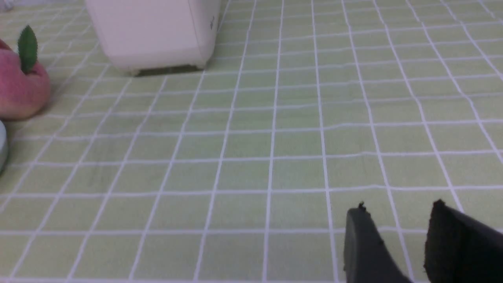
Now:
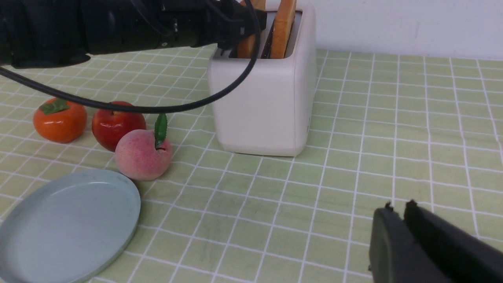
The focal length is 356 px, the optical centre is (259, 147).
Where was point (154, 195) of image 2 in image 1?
[29, 132]
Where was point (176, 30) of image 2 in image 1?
moved
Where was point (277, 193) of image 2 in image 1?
[185, 104]
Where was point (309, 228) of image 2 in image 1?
[225, 128]
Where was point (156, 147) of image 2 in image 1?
[24, 71]
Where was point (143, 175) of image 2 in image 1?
[7, 105]
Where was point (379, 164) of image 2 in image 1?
[300, 59]
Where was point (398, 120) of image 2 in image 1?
[316, 21]
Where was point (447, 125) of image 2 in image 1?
[366, 17]
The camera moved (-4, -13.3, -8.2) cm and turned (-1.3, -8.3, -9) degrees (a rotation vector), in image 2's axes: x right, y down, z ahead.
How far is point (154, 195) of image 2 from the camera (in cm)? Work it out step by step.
Same point in image 1: (29, 132)
Lens distortion: small
Without the rotation = (29, 132) rotated by (1.3, 8.3, 9) degrees = (101, 96)
Shift in y = 96 - 195 = -99 px
Pixels from centre = 96 - 147 = -51 px
Depth = (focal length × move down - pixels from centre × move ahead) / shift = (356 × (-13.3) - (-51) × (-8.2)) / (-99) = (-4734.8 - 418.2) / (-99) = -5153 / (-99) = 52.1 cm
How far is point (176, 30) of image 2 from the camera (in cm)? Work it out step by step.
Same point in image 1: it moved, so can't triangulate
Estimated depth ≈ 35.6 cm
